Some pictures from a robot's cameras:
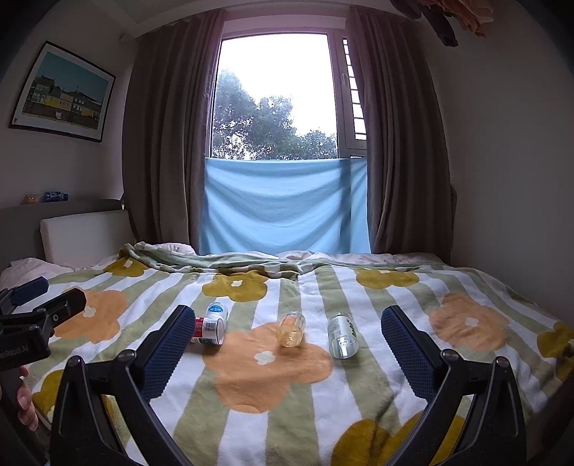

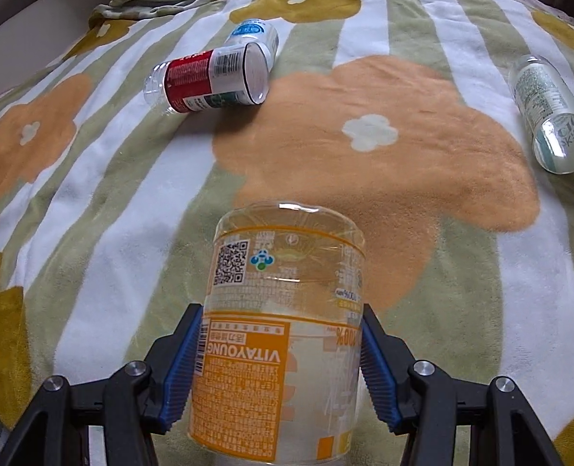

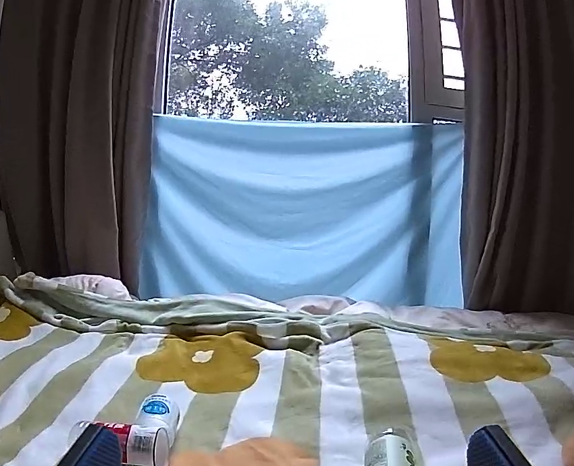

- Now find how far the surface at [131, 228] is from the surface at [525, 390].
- 1.14 metres
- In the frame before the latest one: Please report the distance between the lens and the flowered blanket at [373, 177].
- 0.19 metres
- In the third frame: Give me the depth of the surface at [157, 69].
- 1.22 metres
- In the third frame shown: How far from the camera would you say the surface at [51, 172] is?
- 1.16 metres
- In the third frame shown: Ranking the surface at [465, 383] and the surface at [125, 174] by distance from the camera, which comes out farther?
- the surface at [125, 174]
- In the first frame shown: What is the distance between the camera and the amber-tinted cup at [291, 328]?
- 0.47 metres
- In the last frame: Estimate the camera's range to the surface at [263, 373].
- 0.70 metres
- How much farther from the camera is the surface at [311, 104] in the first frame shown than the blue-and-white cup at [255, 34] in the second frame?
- 0.99 metres
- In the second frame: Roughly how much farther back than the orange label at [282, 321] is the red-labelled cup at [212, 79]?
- 0.15 metres
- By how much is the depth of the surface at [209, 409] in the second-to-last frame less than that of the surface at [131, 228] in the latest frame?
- 1.16 metres
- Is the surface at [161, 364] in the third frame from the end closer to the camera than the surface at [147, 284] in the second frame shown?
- yes
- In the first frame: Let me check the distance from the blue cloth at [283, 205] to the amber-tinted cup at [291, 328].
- 0.96 metres
